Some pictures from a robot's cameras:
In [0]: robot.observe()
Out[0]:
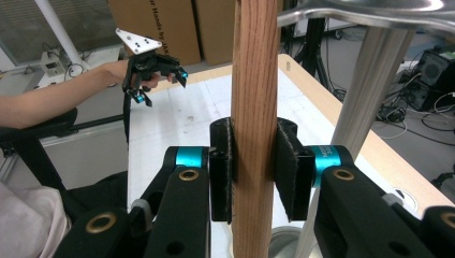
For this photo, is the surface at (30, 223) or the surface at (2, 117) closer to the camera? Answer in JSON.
{"result": "surface at (30, 223)"}
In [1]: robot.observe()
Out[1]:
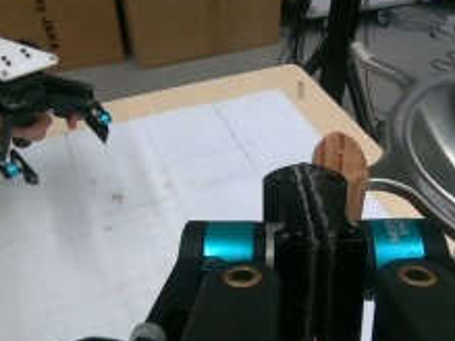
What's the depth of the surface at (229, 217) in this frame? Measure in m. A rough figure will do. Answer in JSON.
{"result_m": 0.61}
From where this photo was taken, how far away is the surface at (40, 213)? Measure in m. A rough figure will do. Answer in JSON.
{"result_m": 0.62}
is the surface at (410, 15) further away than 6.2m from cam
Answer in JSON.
{"result": false}
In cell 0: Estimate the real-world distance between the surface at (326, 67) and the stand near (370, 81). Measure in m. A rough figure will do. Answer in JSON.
{"result_m": 2.08}
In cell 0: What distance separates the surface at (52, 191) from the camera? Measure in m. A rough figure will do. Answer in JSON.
{"result_m": 0.56}
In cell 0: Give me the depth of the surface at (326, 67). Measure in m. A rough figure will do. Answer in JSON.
{"result_m": 1.98}
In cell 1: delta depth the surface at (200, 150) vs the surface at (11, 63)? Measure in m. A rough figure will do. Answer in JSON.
{"result_m": 0.24}
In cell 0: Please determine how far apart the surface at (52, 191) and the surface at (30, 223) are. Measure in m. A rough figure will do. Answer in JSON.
{"result_m": 0.10}
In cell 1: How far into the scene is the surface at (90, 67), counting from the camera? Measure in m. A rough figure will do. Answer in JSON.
{"result_m": 2.15}
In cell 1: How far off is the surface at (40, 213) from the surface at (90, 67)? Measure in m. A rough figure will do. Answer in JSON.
{"result_m": 1.66}
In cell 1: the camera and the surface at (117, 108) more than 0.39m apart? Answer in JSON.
{"result": true}
